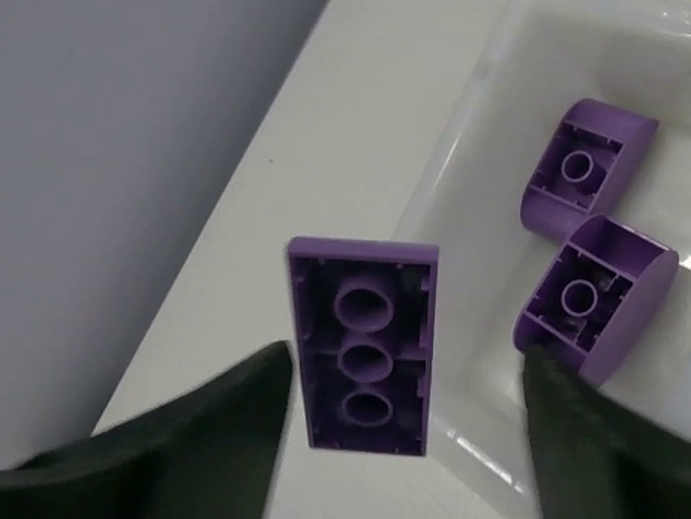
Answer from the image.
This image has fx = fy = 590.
Pushing the tray near (x=459, y=125) to the purple lego near (x=364, y=347) moves it, in depth from the camera, closer
For the tray near (x=459, y=125) versus the purple lego near (x=364, y=347) in the camera frame, the vertical direction is up.
Relative to the gripper, the tray near (x=459, y=125) is on the right.
